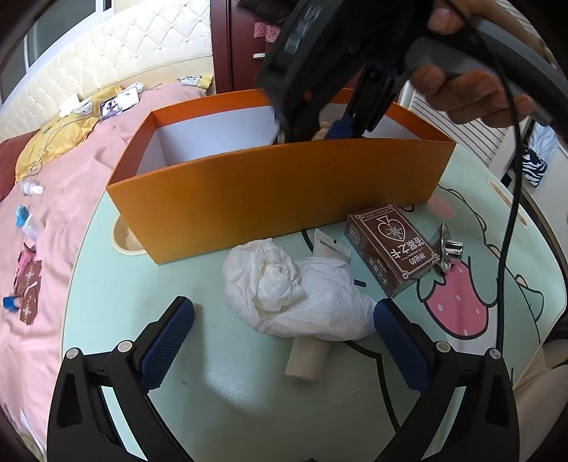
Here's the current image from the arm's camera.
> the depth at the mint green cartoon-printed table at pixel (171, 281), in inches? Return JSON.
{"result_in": 4.8}
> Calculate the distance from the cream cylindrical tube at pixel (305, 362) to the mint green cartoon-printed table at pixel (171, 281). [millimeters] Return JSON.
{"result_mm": 91}
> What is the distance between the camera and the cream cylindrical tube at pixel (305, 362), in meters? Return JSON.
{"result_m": 0.089}
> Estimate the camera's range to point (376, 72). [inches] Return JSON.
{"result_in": 3.9}
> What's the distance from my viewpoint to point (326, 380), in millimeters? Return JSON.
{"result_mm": 87}
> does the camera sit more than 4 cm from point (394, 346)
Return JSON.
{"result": true}
